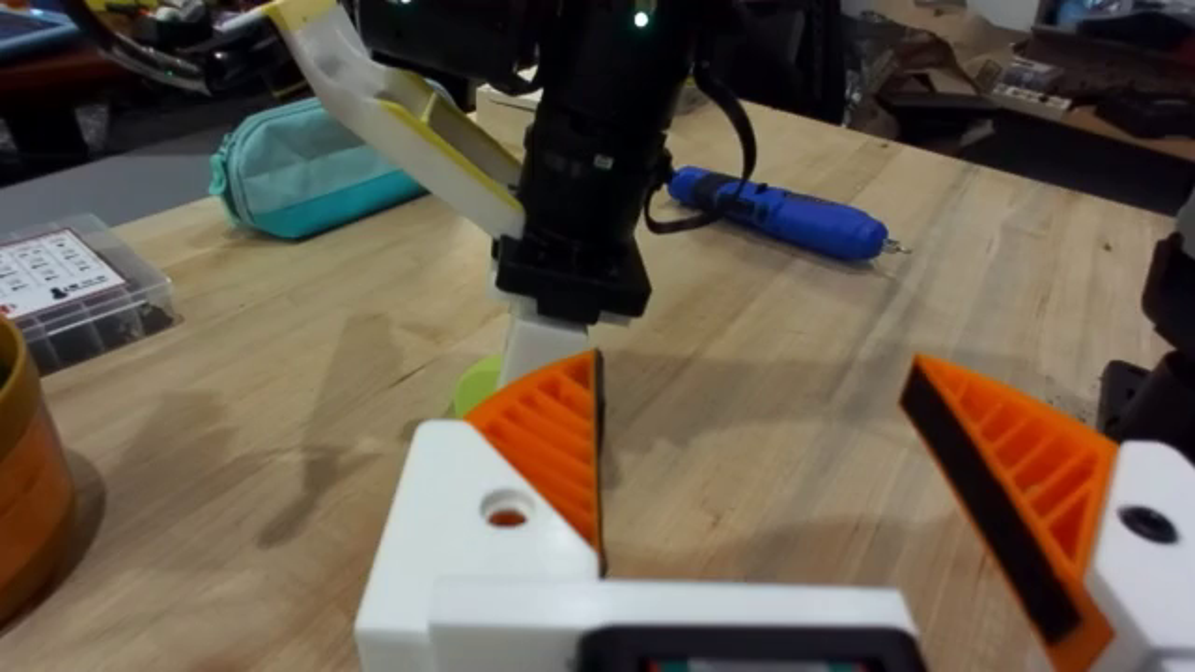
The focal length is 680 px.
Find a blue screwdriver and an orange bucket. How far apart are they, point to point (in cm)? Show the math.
Blue screwdriver: at (775, 210), depth ≈ 61.1 cm
Orange bucket: at (28, 488), depth ≈ 27.5 cm
Difference across the image ≈ 43.2 cm
Depth difference = 61.1 - 27.5 = 33.6 cm
Total distance = √(difference across the image² + depth difference²) = √(43.2² + 33.6²) = 54.7 cm
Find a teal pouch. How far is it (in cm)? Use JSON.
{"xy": [309, 157], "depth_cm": 54.6}
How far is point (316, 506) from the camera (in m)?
0.347
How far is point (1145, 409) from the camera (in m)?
0.375
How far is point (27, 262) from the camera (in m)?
0.443
